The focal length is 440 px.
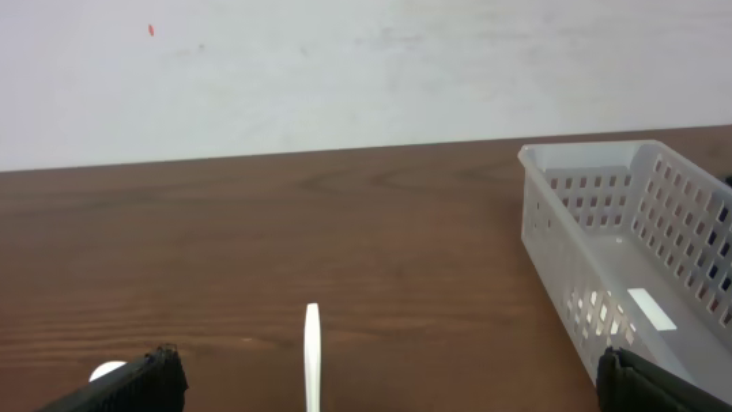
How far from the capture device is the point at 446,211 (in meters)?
0.466

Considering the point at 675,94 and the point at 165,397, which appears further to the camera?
the point at 675,94

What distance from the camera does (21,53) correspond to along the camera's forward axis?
20.93 inches

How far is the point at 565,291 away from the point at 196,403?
0.259m

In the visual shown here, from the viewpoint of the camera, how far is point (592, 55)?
0.557 metres

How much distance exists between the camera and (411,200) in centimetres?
48.6

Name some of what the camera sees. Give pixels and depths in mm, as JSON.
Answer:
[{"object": "white basket", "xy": [655, 271], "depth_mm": 357}, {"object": "spoon", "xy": [313, 409], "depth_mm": 270}]

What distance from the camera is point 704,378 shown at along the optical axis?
0.880 ft

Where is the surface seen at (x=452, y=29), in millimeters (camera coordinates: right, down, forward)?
(105, -213, 533)

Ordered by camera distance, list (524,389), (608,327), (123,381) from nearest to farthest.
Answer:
(123,381) < (608,327) < (524,389)

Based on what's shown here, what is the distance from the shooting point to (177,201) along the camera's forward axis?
1.681 ft

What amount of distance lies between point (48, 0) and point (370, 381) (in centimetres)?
53.6

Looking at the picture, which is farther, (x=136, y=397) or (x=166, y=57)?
(x=166, y=57)

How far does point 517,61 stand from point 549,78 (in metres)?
0.051

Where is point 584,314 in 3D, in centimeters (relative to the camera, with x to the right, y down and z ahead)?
(14.1, 7.0, 27.6)

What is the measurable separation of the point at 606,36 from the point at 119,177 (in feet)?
2.105

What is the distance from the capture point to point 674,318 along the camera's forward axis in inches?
12.31

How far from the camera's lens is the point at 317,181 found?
53.6 cm
